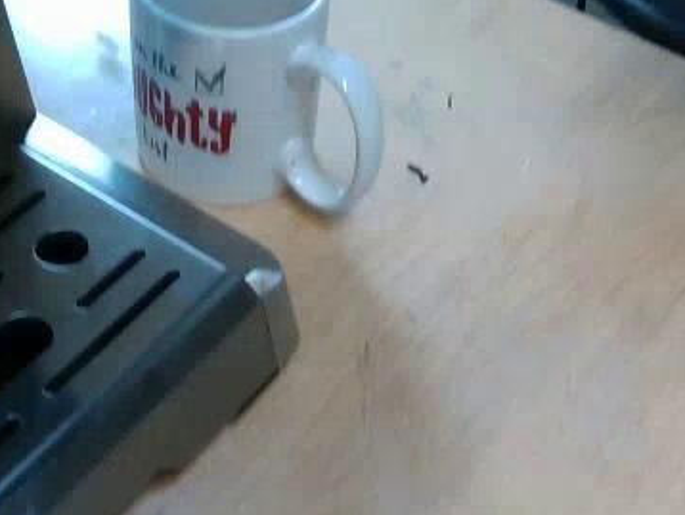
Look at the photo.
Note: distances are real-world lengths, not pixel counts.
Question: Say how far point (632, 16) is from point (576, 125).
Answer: 53.8 centimetres

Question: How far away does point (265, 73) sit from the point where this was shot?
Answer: 45.4 centimetres

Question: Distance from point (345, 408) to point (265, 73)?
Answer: 13.3 centimetres

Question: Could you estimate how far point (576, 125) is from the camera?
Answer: 57.0 centimetres

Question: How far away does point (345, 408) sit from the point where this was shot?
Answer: 44.1 centimetres

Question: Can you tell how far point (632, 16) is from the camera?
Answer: 106.5 centimetres

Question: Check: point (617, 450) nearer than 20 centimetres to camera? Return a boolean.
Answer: false

